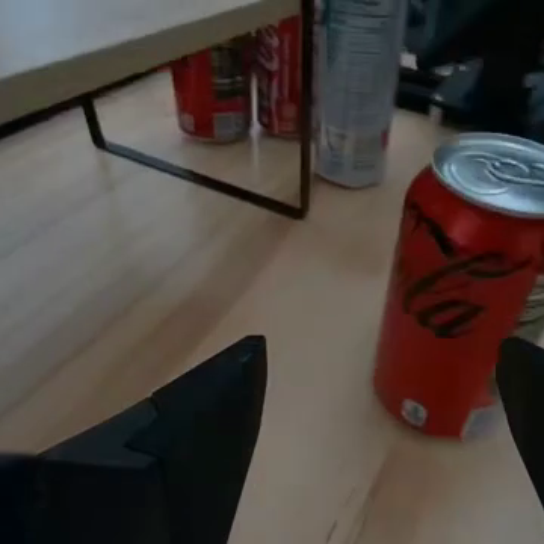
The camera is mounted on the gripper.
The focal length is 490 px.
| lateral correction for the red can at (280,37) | Left: 5.9 centimeters |
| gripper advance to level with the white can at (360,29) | 24.3 centimeters |
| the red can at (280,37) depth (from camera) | 37.7 centimeters |
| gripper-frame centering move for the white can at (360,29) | Right: 0.1 centimeters, then up: 9.7 centimeters |
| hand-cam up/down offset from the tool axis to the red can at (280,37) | Up: 10.1 centimeters |
